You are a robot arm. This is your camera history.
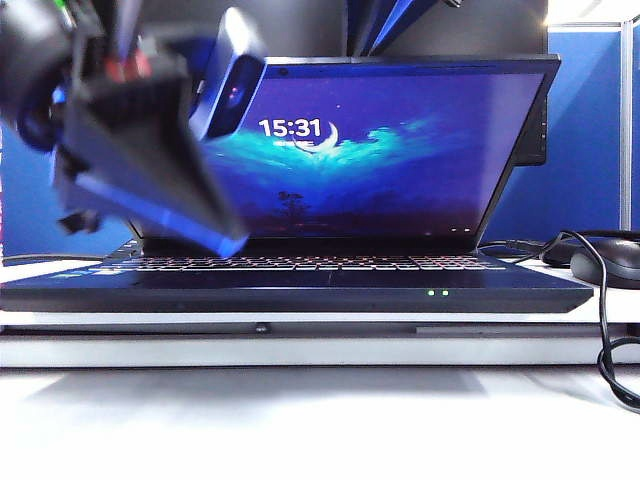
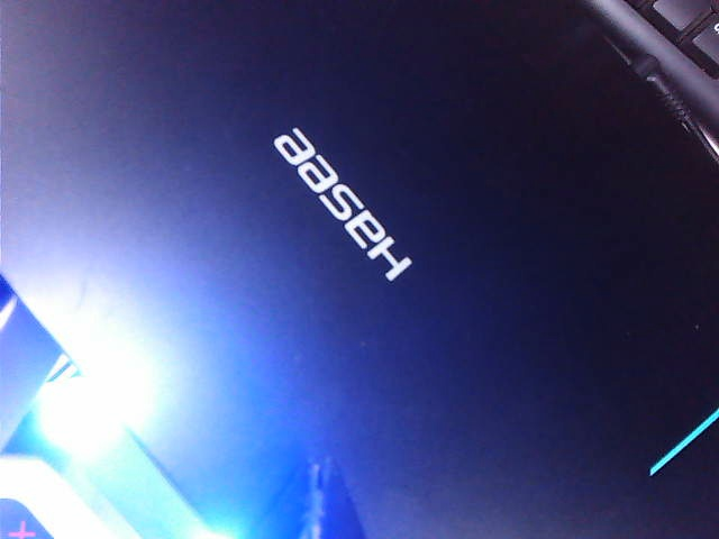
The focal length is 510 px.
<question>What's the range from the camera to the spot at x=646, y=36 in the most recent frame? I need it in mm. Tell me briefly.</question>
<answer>Depth: 233 mm.</answer>
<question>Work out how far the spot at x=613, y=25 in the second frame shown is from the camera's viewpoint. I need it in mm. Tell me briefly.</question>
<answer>It's about 234 mm away.</answer>
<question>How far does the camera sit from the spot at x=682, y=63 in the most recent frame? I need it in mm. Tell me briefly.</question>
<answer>Estimated at 231 mm.</answer>
